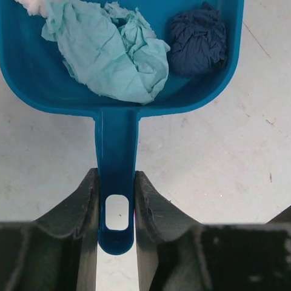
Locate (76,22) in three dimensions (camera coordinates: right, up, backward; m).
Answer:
(-0.031, 0.056, -0.115)

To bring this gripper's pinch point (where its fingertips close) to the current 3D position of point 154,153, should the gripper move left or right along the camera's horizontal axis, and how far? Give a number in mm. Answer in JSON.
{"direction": "right", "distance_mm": 21}

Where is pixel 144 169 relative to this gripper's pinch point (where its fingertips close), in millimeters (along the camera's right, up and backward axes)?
(13, 0, -51)

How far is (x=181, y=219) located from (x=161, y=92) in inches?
3.13

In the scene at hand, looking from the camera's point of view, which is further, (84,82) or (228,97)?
(228,97)

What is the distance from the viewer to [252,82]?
0.633 feet

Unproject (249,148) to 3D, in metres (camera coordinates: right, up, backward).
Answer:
(0.075, -0.002, -0.197)

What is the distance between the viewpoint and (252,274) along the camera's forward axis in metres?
0.031

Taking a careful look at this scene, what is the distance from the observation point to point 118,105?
136mm

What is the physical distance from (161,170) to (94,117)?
0.292 feet

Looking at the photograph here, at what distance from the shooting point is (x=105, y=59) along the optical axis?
12.0cm

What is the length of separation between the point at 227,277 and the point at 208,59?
11.7 cm

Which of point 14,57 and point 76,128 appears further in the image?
point 76,128

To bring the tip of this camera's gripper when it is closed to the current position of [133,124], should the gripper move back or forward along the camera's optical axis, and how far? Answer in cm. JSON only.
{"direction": "back", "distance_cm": 2.0}

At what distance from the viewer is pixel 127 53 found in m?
0.125

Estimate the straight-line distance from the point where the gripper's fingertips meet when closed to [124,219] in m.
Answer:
0.068

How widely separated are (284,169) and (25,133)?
0.649ft

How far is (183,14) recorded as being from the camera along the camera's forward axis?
5.28 inches

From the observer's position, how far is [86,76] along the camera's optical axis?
0.120 metres

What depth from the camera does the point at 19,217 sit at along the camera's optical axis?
0.673ft

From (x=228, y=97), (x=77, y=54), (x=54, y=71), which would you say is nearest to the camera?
(x=77, y=54)

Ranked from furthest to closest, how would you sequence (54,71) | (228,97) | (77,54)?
(228,97) > (54,71) > (77,54)

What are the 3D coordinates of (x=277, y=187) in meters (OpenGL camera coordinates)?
(0.096, -0.031, -0.199)

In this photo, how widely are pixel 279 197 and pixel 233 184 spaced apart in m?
0.034

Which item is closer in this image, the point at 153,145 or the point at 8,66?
the point at 8,66

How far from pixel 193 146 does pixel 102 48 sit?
0.107m

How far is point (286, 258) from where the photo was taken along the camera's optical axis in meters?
0.033
